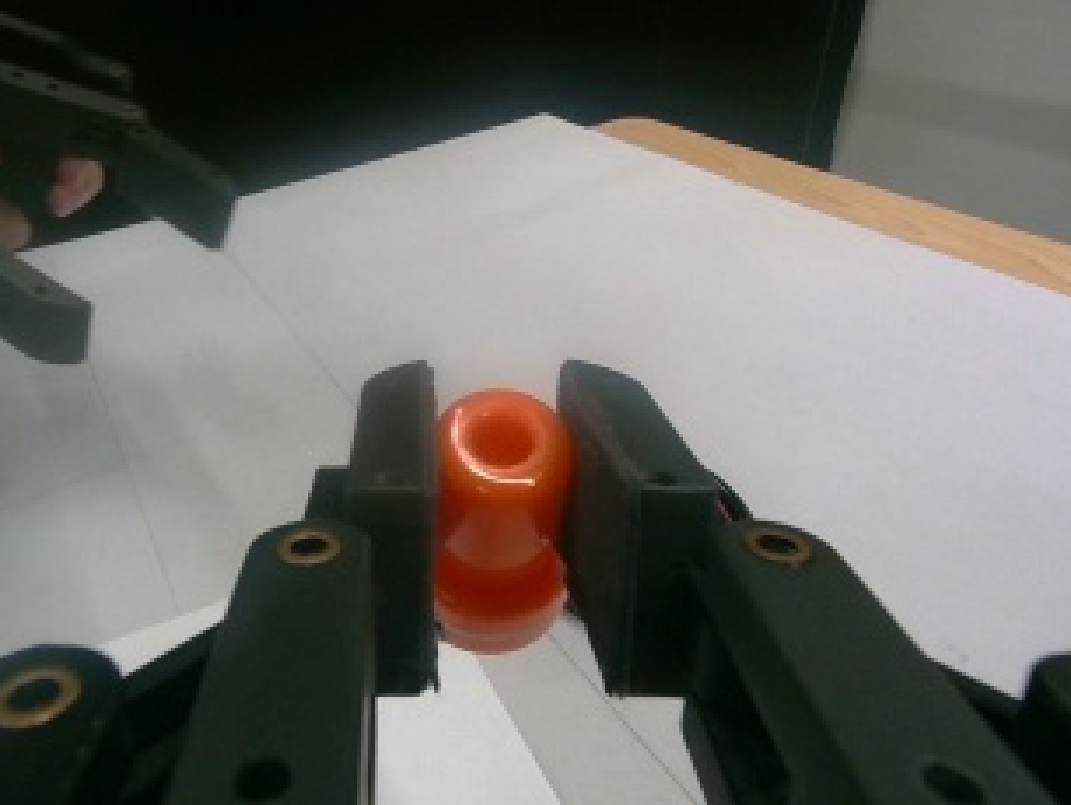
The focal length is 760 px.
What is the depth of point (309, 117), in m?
0.708
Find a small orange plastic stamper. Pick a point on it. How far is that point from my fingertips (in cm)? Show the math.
Where the fingertips would meet: at (489, 428), depth: about 11.2 cm
Small orange plastic stamper: at (498, 432), depth: about 9.5 cm
Ahead = object depth - fingertip depth = 9.5 - 11.2 = -1.7 cm
Right of the fingertips: about 0.0 cm
Down from the fingertips: about -0.1 cm
Total distance = sqrt(ahead^2 + right^2 + down^2) = sqrt((-1.7)^2 + 0.0^2 + (-0.1)^2) = 1.7 cm
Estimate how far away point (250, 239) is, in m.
0.464
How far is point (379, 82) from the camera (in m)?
0.760
